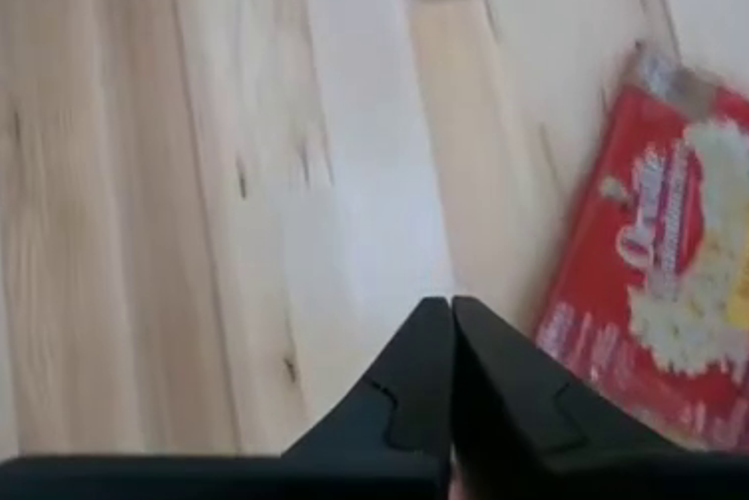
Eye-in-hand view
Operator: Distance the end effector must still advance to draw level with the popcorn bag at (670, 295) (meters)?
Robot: Approximately 0.151 m.
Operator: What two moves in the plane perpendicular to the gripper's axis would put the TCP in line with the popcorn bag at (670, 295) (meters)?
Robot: Move 0.111 m to the right and 0.073 m down.
